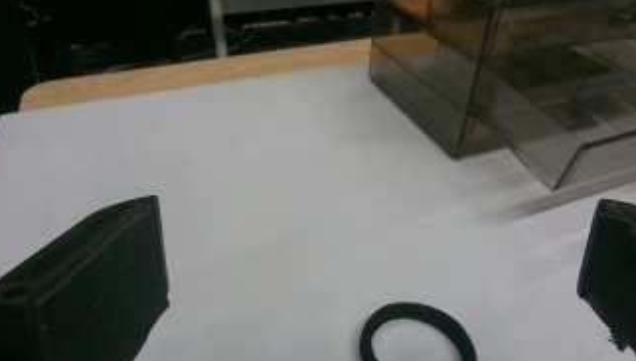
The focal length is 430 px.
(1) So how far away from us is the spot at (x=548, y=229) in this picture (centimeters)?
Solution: about 24.4 centimeters
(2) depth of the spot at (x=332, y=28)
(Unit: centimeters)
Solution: about 221.0 centimeters
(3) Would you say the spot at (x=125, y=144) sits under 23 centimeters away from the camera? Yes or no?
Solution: no
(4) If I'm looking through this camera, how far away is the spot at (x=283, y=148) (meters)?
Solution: about 0.304 meters
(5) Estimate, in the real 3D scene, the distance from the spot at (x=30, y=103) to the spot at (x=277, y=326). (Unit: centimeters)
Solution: about 34.4 centimeters
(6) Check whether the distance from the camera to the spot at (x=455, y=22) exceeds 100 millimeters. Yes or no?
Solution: yes
